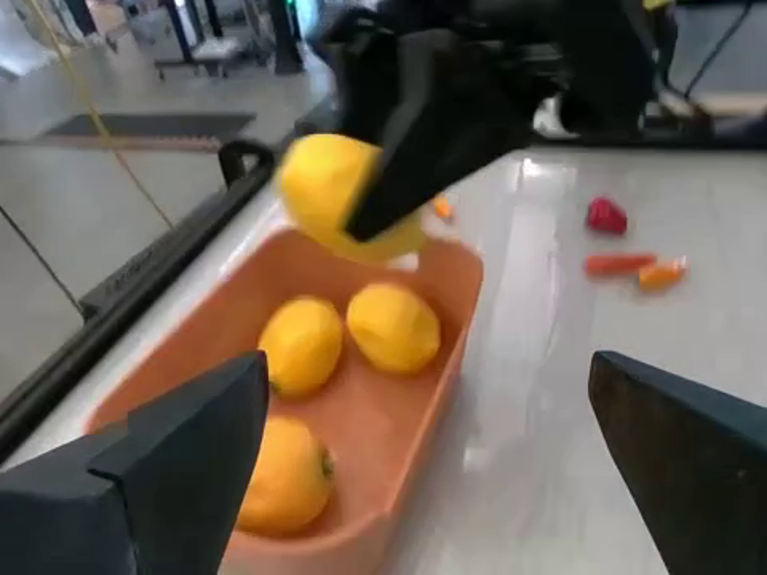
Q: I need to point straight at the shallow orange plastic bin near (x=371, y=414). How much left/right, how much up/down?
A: 0.8 in left, then 4.8 in down
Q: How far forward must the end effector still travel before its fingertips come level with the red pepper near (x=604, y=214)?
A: approx. 13.1 in
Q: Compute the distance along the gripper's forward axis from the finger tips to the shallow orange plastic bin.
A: approx. 6.9 in
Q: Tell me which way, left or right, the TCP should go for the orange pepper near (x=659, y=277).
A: right
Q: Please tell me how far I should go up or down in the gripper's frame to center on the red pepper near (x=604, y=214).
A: 1.2 in down
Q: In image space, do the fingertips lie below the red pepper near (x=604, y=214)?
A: yes
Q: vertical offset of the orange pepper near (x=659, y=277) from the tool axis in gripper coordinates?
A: 2.5 in down
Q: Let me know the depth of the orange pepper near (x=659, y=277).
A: approx. 14.8 in
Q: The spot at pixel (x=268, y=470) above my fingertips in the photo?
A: no
